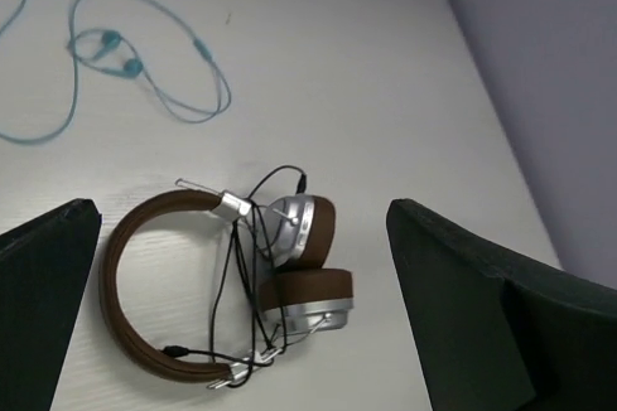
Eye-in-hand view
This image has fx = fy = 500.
the brown headband at (178, 201) horizontal side vs hand: left
the silver ear cup at (288, 217) sideways correction: 30 mm right
fingertips to the headphones at (308, 299): 253 mm
